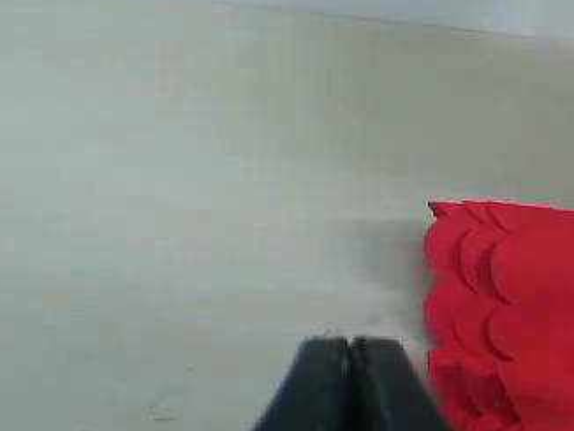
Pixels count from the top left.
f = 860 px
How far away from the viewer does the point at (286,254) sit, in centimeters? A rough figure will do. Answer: 43 cm.
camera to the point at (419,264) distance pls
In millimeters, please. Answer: Maybe 429 mm.
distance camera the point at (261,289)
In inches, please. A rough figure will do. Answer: Maybe 16 in.
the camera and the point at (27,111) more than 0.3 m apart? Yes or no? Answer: Yes.
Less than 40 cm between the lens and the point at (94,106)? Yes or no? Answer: No.
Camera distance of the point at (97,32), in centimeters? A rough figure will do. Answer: Depth: 63 cm.
